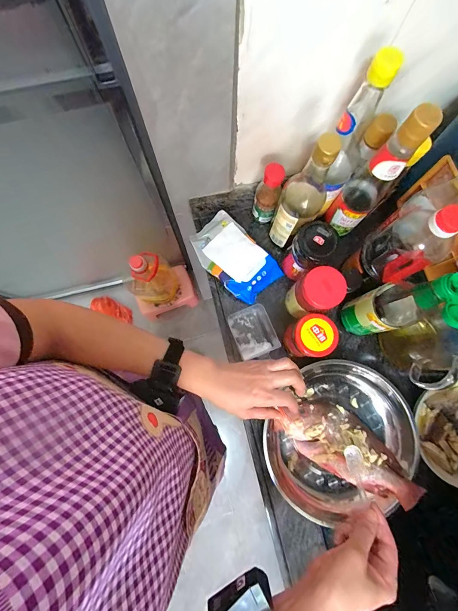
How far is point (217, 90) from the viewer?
1.093ft

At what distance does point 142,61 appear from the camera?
0.284 metres

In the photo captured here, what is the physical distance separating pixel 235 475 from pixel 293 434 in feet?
3.144

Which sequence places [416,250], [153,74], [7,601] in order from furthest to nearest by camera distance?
[416,250]
[153,74]
[7,601]

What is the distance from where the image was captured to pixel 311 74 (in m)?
0.346

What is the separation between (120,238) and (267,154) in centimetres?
71.1

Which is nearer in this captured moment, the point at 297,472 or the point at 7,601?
the point at 7,601

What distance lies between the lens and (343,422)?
0.479 meters

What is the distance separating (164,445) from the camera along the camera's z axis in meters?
0.299

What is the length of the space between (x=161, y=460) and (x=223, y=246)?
1.241ft

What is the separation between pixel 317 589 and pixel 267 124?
0.573m

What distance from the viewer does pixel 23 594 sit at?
11.5 cm

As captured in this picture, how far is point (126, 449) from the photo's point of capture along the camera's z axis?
0.778ft

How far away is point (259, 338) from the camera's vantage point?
53.1cm

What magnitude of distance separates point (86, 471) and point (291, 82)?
454mm

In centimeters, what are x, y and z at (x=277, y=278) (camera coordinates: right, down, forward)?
(9.4, -5.3, 54.8)

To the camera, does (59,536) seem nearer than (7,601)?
No

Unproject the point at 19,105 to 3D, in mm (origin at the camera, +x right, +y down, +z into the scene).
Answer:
(-339, -324, 459)

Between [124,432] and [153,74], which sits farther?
[153,74]

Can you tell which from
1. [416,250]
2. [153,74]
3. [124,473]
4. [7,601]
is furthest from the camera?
[416,250]

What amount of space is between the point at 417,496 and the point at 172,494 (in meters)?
0.391

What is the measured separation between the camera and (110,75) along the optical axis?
45.4cm

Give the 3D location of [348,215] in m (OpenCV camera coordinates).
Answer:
(0.202, -0.153, 0.481)
